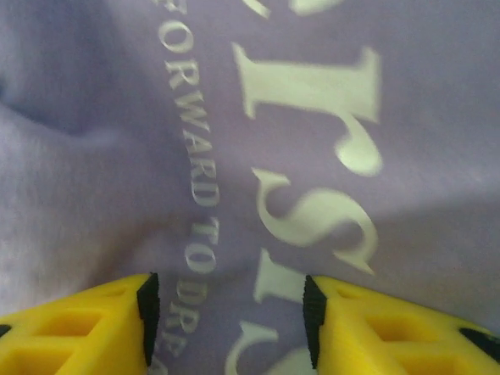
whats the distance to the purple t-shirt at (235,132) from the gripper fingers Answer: about 4.5cm
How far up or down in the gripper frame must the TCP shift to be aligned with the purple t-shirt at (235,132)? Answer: up by 4.5cm
